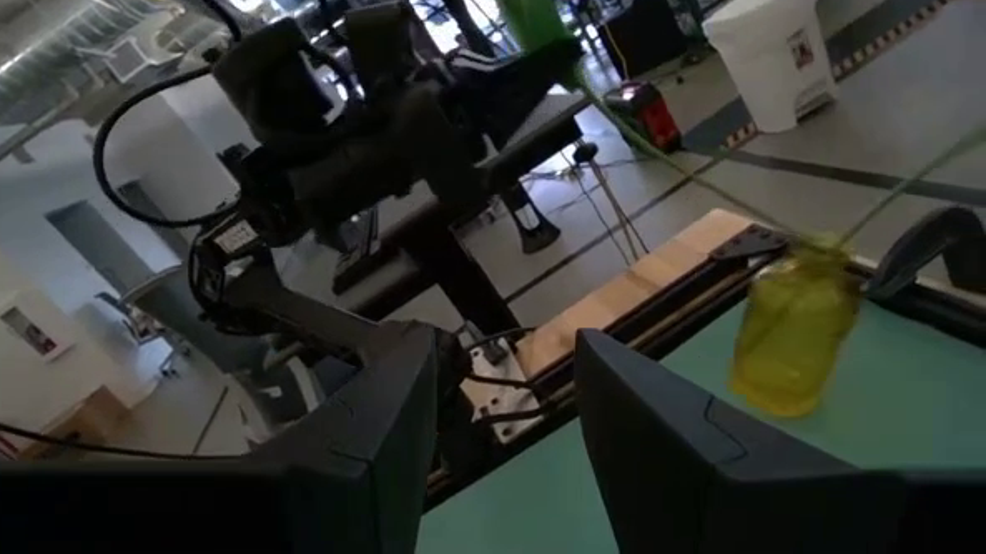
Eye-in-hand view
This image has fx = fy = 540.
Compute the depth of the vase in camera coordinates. 36.3 centimeters
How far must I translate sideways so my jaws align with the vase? Right by 21.3 centimeters
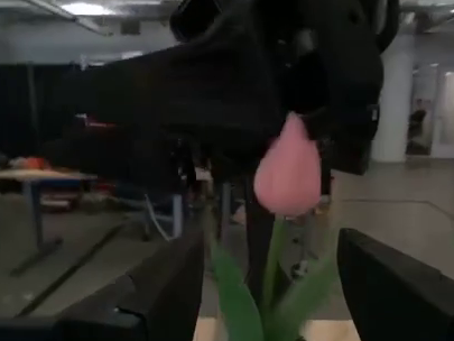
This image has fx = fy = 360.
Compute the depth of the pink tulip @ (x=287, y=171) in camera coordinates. 14.4 centimeters
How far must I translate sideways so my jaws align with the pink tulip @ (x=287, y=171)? Right by 0.7 centimeters
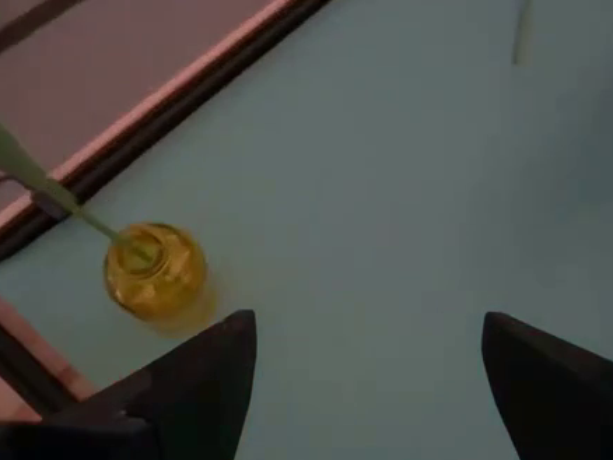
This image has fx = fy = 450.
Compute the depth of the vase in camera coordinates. 28.2 centimeters
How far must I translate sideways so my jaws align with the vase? Left by 12.4 centimeters
